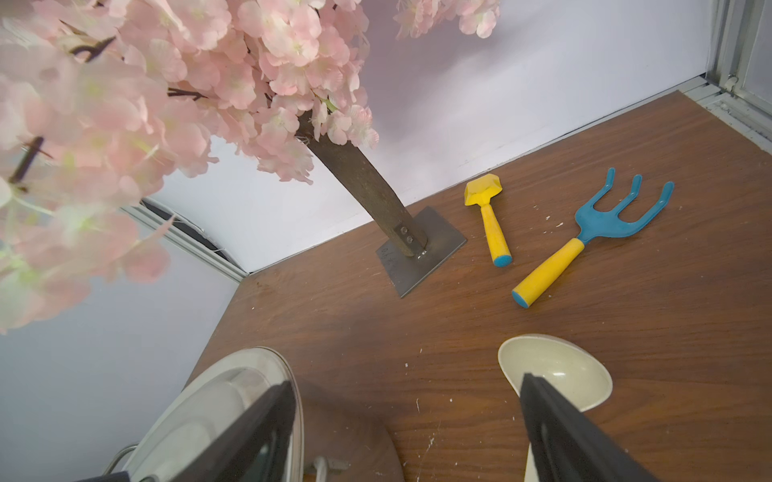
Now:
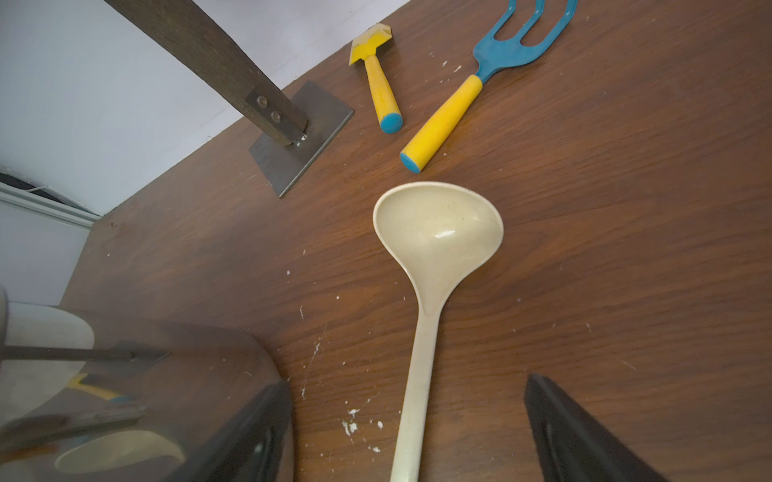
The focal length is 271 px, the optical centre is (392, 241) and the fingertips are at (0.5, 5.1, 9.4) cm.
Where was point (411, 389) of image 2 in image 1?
out of view
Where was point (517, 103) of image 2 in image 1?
[617, 267]
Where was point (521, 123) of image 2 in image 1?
[622, 286]
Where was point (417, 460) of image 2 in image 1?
out of view
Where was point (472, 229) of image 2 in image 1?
[581, 376]
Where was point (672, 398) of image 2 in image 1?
out of view
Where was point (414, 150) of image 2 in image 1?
[524, 291]
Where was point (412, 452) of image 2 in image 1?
out of view
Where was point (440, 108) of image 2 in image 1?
[547, 260]
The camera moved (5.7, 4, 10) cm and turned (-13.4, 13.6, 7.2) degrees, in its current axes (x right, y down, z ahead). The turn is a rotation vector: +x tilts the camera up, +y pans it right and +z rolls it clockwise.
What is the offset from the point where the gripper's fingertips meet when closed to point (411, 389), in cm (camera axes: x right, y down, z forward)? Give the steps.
Match in image 1: out of view, so can't triangulate
Estimated depth ≈ 19.0 cm
Right of the camera ≈ 1.3 cm
Down from the camera ≈ 9.7 cm
From the fingertips = (right, down, depth) - fingertips = (1.3, 9.7, 19.0) - (0.5, 5.1, 9.4) = (0.8, 4.6, 9.6) cm
Would the fingertips close on that exact spot? no
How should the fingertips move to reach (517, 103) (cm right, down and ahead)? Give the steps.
Match in image 1: (617, 267)
Lens distortion: small, but non-square pixels can throw off triangulation
Estimated depth ≈ 24.1 cm
Right of the camera ≈ 11.1 cm
Down from the camera ≈ -11.6 cm
From the fingertips = (right, down, depth) - fingertips = (11.1, -11.6, 24.1) - (0.5, 5.1, 9.4) = (10.6, -16.7, 14.7) cm
Would the fingertips close on that exact spot? no
